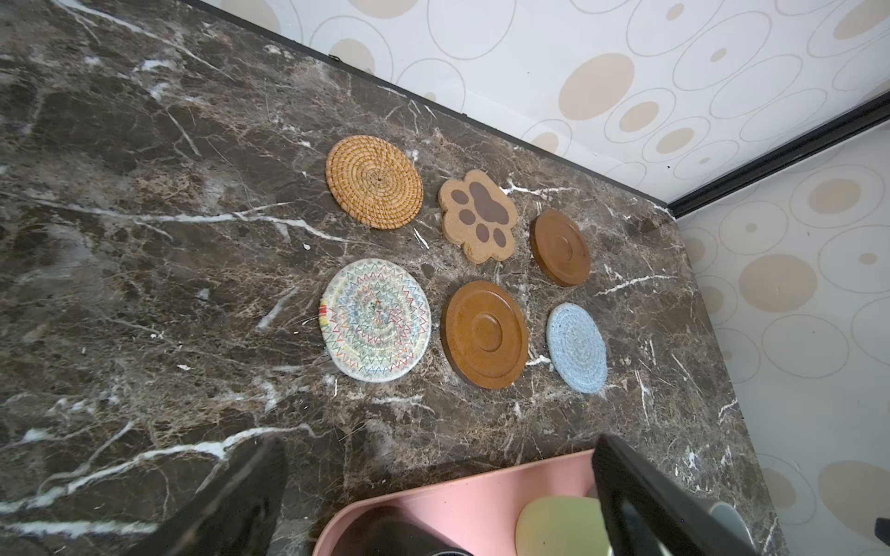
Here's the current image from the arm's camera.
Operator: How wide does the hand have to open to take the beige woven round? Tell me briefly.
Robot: Approximately 10.6 centimetres.
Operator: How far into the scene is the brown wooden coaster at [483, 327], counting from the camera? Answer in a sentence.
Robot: That's 34.0 centimetres.
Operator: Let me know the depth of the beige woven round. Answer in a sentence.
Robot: I'd estimate 33.2 centimetres.
